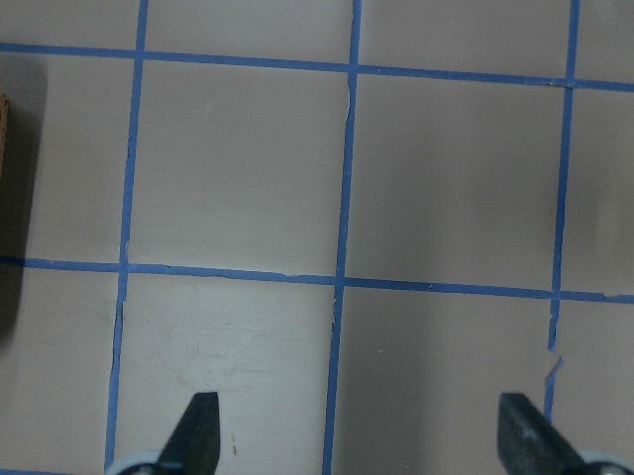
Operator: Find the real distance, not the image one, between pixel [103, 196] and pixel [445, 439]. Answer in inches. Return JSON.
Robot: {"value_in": 18.4}
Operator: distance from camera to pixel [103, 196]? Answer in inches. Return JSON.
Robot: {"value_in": 20.2}
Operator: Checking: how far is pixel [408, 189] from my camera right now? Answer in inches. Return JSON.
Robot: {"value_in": 20.3}
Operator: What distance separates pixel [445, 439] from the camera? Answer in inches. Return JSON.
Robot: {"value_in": 20.0}
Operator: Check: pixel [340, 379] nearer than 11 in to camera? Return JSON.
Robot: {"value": false}
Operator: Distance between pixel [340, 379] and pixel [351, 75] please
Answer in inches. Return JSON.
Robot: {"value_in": 13.4}
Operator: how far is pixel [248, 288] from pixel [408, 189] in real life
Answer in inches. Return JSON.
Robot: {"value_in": 8.3}
